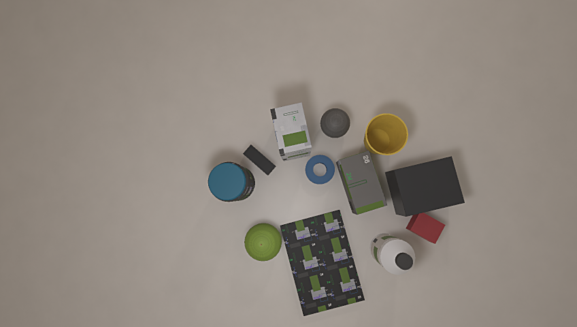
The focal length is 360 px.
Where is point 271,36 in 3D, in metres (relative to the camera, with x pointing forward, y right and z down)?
(0.878, -0.041, -0.313)

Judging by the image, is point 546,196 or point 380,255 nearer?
point 380,255

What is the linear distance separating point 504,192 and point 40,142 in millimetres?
1119

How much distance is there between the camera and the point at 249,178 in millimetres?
754

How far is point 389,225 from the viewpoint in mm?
829

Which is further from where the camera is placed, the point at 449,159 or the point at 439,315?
the point at 439,315

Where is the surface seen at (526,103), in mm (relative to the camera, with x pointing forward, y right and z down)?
(842, 563, -142)

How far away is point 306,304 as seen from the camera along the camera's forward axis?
80.9 centimetres

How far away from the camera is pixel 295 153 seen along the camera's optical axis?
742 mm

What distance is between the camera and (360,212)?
0.761 meters

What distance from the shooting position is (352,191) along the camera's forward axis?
766mm

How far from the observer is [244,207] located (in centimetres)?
84.5

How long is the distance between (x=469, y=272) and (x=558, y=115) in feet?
1.394

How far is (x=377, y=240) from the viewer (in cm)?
78.7

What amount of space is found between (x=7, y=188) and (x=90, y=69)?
1.157 feet

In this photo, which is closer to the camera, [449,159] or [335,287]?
[449,159]

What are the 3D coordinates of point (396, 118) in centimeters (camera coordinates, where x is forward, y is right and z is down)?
(75.6, 22.9, -9.6)

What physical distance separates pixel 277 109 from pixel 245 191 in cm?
18.0

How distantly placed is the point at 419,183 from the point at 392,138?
12.9cm

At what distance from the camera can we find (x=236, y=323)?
82.3cm

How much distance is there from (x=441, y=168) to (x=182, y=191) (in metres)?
0.591
